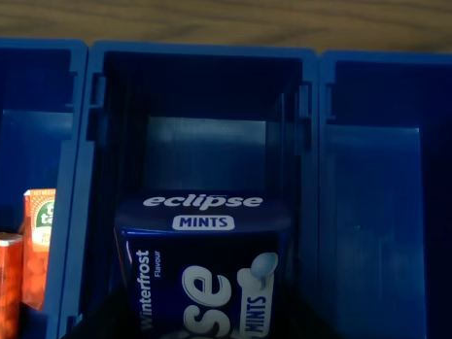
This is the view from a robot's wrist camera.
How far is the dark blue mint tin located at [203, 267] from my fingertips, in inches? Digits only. 1.4
